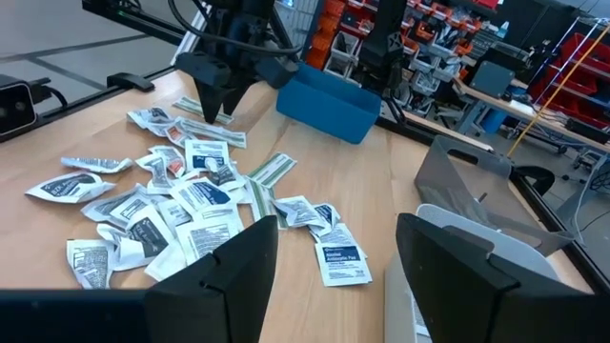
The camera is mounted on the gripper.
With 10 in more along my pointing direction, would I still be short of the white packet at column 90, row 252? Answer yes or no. No.
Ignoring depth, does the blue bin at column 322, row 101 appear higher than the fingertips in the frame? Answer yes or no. Yes.
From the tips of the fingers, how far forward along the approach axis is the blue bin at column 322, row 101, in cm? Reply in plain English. The approach depth from the fingertips to the blue bin at column 322, row 101 is about 44.5 cm.
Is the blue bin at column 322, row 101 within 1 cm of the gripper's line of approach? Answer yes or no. No.
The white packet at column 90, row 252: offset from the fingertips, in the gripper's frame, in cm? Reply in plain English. In the gripper frame, the offset from the fingertips to the white packet at column 90, row 252 is 17.9 cm left, 8.6 cm down and 10.3 cm forward.
